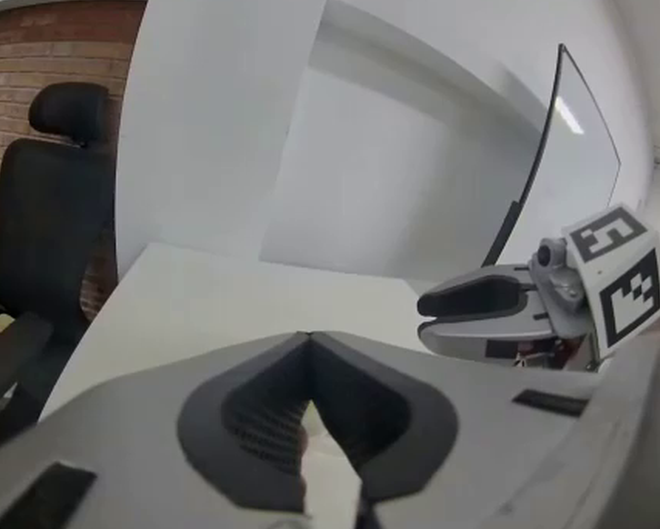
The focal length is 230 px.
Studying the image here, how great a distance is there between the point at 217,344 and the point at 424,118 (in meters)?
0.91

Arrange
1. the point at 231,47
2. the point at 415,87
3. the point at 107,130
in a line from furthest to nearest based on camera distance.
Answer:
the point at 415,87 → the point at 107,130 → the point at 231,47

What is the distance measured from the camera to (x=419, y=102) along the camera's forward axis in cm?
67.9

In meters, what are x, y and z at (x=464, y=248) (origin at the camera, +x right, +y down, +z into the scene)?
(0.661, -0.062, 1.102)

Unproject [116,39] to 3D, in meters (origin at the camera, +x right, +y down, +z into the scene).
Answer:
(-0.609, -0.644, 0.305)

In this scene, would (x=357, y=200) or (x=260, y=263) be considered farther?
(x=357, y=200)

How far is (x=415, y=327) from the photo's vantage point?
61.4 centimetres

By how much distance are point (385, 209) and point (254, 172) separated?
534 mm

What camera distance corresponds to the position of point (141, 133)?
363 mm

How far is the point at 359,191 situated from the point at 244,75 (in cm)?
52.4

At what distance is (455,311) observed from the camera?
0.22m

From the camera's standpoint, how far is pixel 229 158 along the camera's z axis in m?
0.46

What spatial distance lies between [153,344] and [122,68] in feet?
2.56

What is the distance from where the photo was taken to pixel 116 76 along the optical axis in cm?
37.2

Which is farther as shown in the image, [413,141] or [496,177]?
[496,177]

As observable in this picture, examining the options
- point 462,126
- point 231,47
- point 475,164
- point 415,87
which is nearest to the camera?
point 231,47

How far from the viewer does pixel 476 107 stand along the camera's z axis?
74.2cm

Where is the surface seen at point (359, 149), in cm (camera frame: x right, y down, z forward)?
(10.6, -37.4, 71.1)

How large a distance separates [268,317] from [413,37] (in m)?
0.80

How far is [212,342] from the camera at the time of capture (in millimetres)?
361

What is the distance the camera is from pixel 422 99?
2.216ft

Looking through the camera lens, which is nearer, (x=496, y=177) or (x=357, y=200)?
(x=357, y=200)

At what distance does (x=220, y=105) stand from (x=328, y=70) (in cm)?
37.6
